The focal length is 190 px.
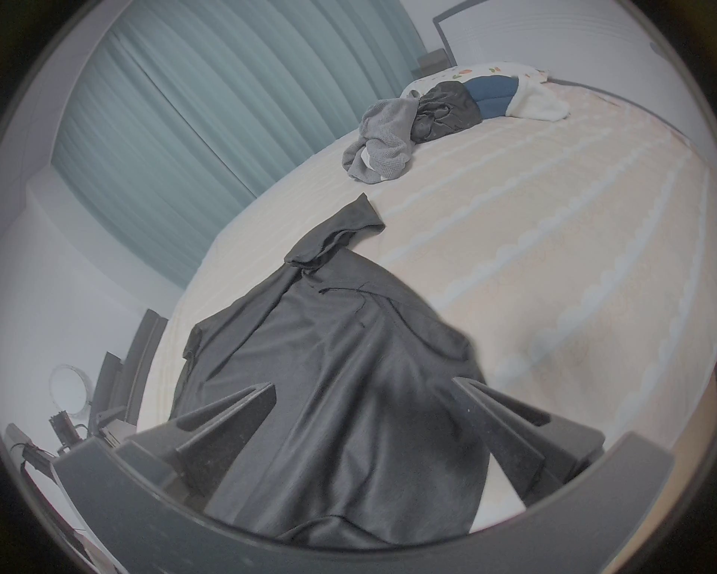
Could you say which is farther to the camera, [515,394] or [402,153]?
[402,153]

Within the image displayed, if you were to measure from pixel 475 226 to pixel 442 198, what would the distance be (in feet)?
0.235

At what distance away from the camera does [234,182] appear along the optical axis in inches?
50.38

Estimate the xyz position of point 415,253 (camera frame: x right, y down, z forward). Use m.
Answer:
(0.060, -0.036, 0.195)

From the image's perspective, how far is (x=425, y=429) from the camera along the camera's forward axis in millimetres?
101

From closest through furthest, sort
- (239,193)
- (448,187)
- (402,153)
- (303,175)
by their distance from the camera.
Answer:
(448,187) < (402,153) < (303,175) < (239,193)

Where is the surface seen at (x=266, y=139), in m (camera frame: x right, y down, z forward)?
(-0.662, -1.075, 1.108)

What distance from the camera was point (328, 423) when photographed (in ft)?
0.442

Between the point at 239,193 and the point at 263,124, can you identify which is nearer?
the point at 263,124

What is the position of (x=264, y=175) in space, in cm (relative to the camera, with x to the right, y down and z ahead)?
(-72.9, -87.8, 130.3)

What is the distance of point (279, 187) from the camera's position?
884 millimetres

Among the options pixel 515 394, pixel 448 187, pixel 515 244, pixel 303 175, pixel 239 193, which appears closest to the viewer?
pixel 515 394

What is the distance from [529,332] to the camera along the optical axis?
104mm

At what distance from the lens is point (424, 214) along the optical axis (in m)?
0.221

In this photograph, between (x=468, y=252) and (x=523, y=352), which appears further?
(x=468, y=252)

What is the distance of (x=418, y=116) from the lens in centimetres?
33.2

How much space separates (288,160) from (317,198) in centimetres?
118.2

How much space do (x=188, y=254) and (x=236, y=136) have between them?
1.321 meters

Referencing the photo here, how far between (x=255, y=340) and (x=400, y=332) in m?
0.208

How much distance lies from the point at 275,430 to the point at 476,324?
20.8cm

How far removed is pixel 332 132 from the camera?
116.3 cm

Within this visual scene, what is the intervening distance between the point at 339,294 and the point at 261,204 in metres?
0.881

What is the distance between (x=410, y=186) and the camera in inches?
10.73
